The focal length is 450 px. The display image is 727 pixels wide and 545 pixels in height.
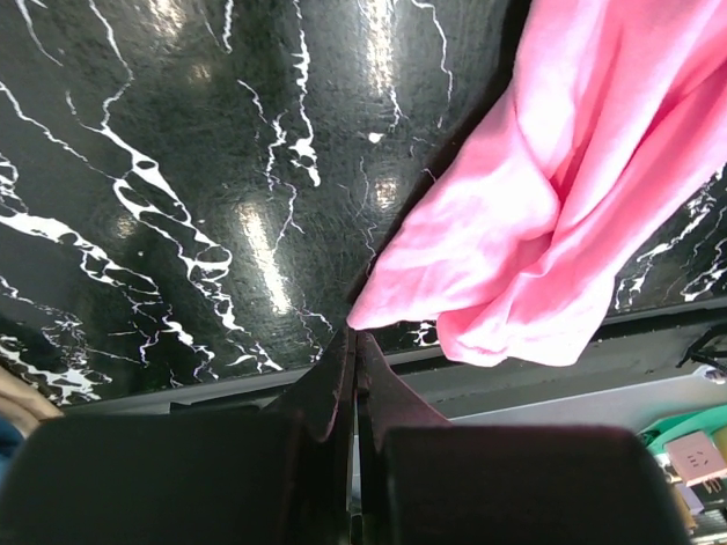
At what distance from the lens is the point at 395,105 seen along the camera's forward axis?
185 millimetres

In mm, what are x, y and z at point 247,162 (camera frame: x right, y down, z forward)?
(-50, -48, 196)

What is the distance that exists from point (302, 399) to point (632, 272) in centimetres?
30.5

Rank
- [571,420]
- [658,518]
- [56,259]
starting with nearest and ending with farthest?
[658,518] → [56,259] → [571,420]

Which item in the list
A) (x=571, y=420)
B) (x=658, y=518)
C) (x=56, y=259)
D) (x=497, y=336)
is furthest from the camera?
(x=571, y=420)

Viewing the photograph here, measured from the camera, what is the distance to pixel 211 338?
298mm

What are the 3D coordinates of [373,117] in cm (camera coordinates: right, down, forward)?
(0.4, -6.4, 18.8)

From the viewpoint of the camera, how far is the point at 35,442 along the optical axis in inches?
1.33

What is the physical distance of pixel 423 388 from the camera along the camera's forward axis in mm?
93

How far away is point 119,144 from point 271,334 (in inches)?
6.33

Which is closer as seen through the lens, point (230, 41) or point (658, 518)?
point (658, 518)

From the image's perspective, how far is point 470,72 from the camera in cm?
17.8

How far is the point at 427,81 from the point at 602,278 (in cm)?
12.9

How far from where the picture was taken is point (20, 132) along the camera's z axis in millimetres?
169

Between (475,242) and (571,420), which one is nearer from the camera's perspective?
(475,242)

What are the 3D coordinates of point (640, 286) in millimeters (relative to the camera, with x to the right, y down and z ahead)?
(205, 10, 331)

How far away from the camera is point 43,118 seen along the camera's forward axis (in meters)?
0.167

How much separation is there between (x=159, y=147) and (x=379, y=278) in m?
0.132

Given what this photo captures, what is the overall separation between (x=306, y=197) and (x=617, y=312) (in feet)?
0.919

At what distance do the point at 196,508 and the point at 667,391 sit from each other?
635mm

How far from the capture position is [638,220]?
0.201 metres

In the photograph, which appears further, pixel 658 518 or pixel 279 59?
pixel 279 59

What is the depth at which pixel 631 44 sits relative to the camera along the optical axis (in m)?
0.161
